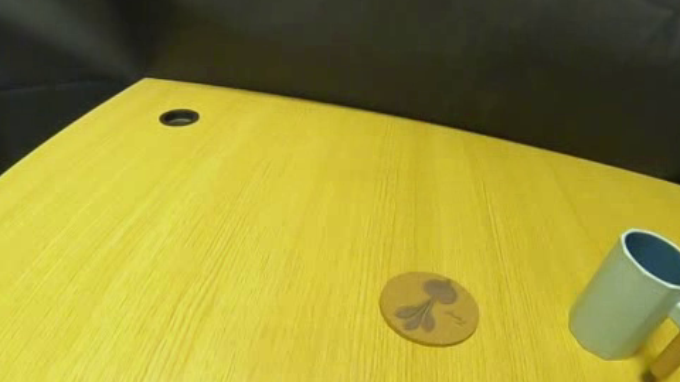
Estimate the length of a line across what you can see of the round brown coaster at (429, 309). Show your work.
True size ≈ 8.0 cm
Opposite edges: (381, 293), (476, 324)
Size in pixels = √((476 - 381)² + (324 - 293)²) = 100 px
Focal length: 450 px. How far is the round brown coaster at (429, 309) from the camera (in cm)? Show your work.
Distance = focal length × true size / size in pixels = 450 × 8.0 / 100 = 36.0 cm
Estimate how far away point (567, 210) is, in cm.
53.8
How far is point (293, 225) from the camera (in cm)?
39.9
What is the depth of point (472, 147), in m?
0.63
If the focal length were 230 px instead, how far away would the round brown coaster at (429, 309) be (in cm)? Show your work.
Distance = focal length × true size / size in pixels = 230 × 8.0 / 100 = 18.4 cm
